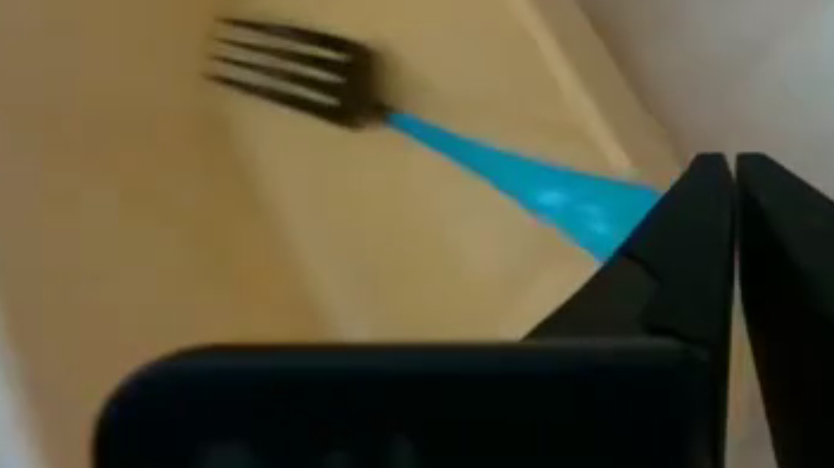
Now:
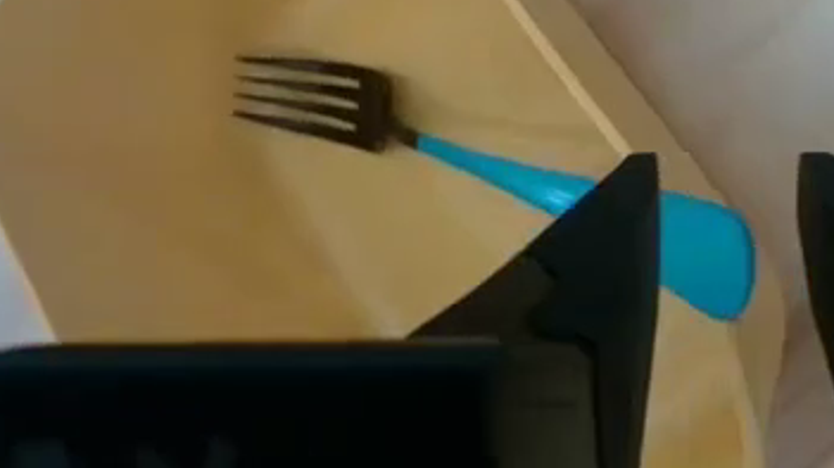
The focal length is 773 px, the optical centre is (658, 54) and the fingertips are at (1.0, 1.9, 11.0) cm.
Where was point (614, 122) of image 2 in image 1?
[606, 117]
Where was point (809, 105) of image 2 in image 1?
[814, 119]
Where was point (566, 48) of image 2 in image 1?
[562, 36]
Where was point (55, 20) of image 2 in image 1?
out of view
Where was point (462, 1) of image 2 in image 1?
out of view
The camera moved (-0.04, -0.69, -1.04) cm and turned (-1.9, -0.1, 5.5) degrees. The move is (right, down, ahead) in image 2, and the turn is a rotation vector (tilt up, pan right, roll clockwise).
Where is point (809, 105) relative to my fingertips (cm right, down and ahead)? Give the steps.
Match in image 1: (814, 119)
Lens distortion: small
With the camera's turn undone = (814, 119) rotated by (1.9, 0.1, -5.5) degrees = (819, 78)
Disparity in y = 78 − 105 = -27 px
Pixels from centre = 78 − 54 = 24 px
Depth = (focal length × move down − pixels from centre × move ahead) ÷ disparity = (773 × (-0.69) − 24 × (-1.04)) ÷ (-27) = (-533.37 − (-24.96)) ÷ (-27) = -508.41 ÷ (-27) = 18.8 cm
Right of the camera = (x − centre x) × depth ÷ focal length = (809 − 658) × 18.8 ÷ 773 = 3.7 cm
Down from the camera = (y − centre y) × depth ÷ focal length = (105 − 54) × 18.8 ÷ 773 = 1.2 cm
From the fingertips = (right, down, depth) − fingertips = (3.7, 1.2, 18.8) − (1.0, 1.9, 11.0) = (2.7, -0.7, 7.8) cm
Is that point where the fingertips would close? no
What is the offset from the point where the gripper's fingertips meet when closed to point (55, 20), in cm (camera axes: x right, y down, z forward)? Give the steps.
Match in image 1: out of view, so can't triangulate
Estimated depth ≈ 21.0 cm
Right of the camera ≈ -16.6 cm
Down from the camera ≈ -0.9 cm
From the fingertips = (right, down, depth) − fingertips = (-16.6, -0.9, 21.0) − (1.0, 1.9, 11.0) = (-17.6, -2.8, 10.0) cm
Is that point where the fingertips would close? no
